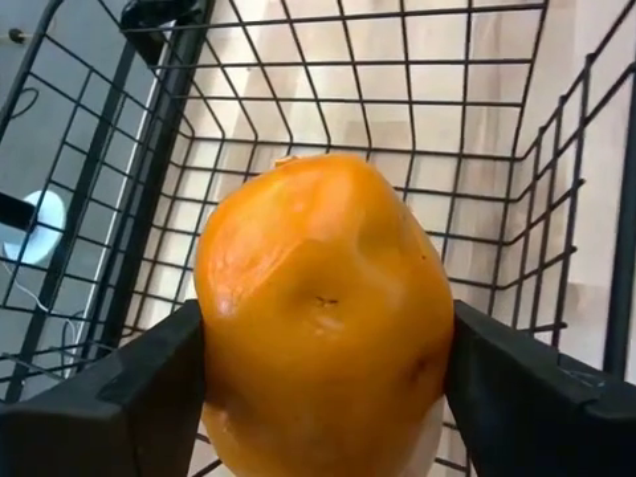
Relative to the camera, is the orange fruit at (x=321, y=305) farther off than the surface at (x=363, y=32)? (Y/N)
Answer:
N
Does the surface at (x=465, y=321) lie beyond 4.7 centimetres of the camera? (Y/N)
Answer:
Y
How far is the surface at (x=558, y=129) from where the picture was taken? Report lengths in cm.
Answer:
20.2 centimetres from the camera.
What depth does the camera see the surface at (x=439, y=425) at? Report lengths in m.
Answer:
Maybe 0.105 metres.
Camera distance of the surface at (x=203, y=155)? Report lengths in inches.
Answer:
About 12.8 inches from the camera.
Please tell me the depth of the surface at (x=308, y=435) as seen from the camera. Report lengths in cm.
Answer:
8.5 centimetres or so.
